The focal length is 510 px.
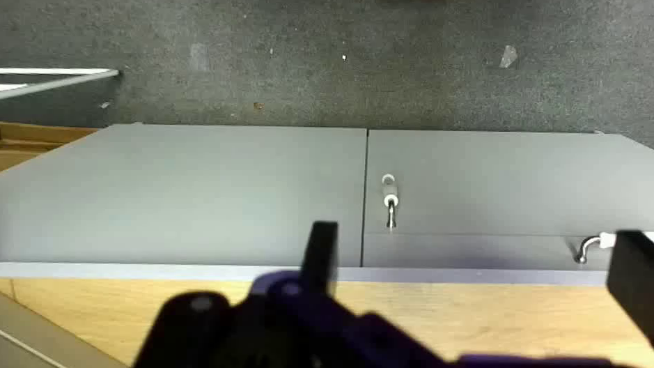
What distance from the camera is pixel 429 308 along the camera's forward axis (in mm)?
543

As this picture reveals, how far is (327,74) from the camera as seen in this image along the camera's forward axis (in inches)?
55.73

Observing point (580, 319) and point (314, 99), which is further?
point (314, 99)

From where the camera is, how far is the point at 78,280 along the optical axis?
0.57 metres

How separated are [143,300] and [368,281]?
0.25 m

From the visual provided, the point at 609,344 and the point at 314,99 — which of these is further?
the point at 314,99

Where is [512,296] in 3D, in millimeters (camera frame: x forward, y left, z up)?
(530, -198, -121)

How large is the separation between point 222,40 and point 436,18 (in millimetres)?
579

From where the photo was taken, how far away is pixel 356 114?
4.715 feet

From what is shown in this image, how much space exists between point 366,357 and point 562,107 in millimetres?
1450

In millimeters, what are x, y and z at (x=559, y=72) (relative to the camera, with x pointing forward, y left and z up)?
(1342, -627, 302)

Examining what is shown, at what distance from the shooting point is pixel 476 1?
131.6 cm

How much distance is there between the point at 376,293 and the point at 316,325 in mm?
450

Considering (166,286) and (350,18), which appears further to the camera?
(350,18)

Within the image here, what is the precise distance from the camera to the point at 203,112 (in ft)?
4.92

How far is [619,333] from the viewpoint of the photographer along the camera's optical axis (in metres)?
0.53

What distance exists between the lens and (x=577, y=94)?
135.3 cm

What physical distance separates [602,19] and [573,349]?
1.06 m

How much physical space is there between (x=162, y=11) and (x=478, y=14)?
84.5 centimetres

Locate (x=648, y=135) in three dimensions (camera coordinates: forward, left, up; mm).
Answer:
(1365, -896, 136)

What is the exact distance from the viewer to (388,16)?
53.23 inches
